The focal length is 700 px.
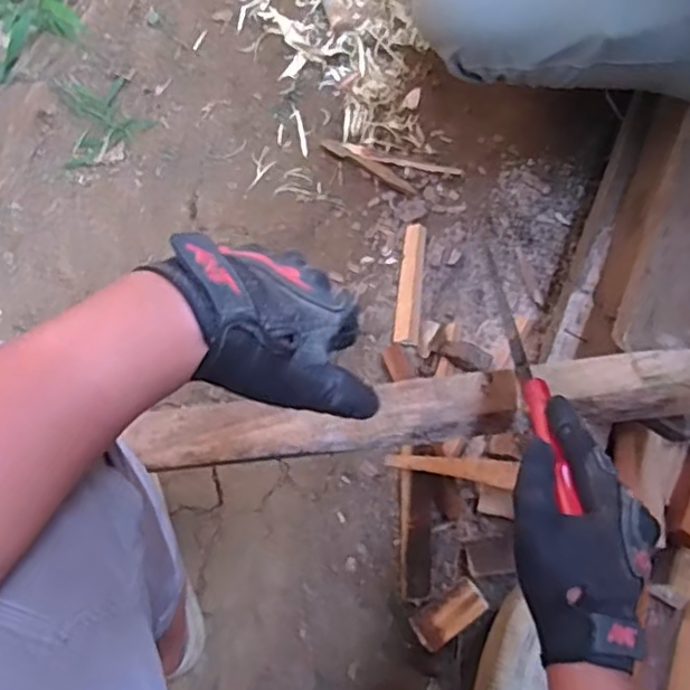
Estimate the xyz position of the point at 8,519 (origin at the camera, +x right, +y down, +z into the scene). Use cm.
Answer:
(-14.3, 7.4, 30.0)

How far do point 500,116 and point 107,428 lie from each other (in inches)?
34.77

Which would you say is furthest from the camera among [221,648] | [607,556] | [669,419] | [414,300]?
[414,300]

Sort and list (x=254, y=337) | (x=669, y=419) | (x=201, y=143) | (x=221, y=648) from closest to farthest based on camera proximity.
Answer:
(x=254, y=337), (x=669, y=419), (x=221, y=648), (x=201, y=143)

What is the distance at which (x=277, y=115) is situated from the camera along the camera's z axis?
1.055 metres

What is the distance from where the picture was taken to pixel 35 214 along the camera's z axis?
1005 millimetres

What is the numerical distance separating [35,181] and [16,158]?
1.77 inches

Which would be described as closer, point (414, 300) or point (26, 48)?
point (414, 300)

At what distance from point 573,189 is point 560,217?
0.050 metres

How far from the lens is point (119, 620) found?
1.322 ft

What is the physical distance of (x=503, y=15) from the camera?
0.712 meters

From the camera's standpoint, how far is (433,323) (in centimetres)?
92.9

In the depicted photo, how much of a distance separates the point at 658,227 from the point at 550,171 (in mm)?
294

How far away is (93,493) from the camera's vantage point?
0.408 metres

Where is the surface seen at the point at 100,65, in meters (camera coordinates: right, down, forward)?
(-0.382, -0.436, 1.073)

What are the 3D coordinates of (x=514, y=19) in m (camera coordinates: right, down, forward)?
(0.178, -0.340, 0.714)

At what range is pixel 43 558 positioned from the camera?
1.189ft

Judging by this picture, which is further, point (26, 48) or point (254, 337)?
point (26, 48)

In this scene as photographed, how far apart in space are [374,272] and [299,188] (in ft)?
0.572

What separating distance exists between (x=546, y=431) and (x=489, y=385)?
160 millimetres

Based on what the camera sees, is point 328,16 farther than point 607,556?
Yes

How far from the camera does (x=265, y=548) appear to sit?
0.846 m

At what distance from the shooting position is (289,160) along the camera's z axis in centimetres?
103.5
